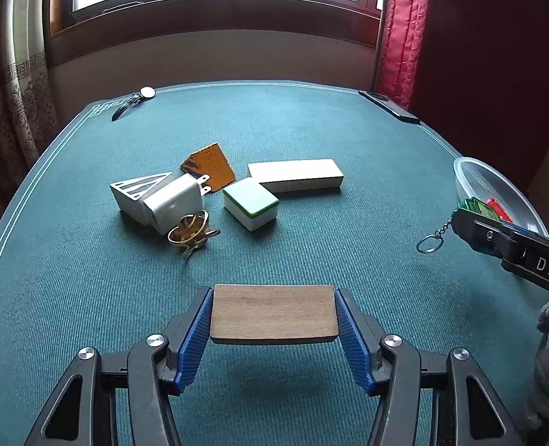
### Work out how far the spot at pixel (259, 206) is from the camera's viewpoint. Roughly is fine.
19 cm.

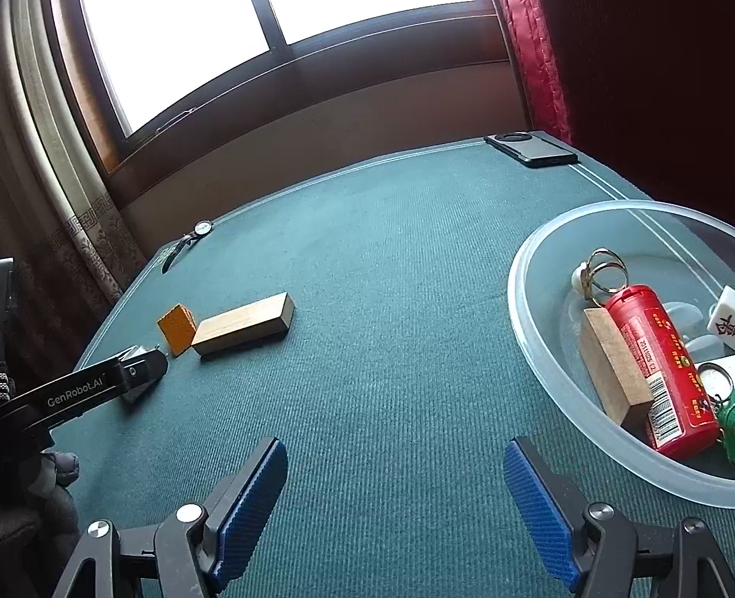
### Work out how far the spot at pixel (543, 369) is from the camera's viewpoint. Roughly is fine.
13 cm.

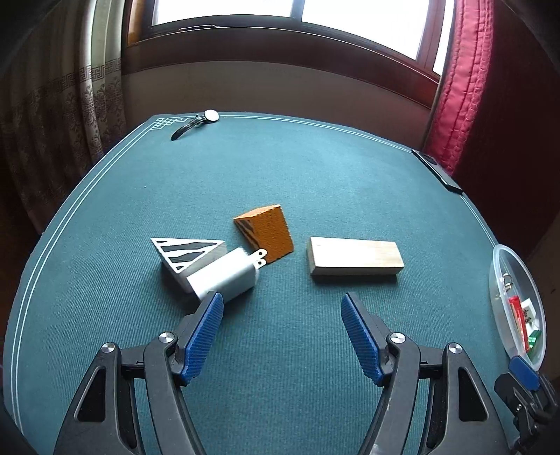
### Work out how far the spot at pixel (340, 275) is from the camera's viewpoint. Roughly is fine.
18 cm.

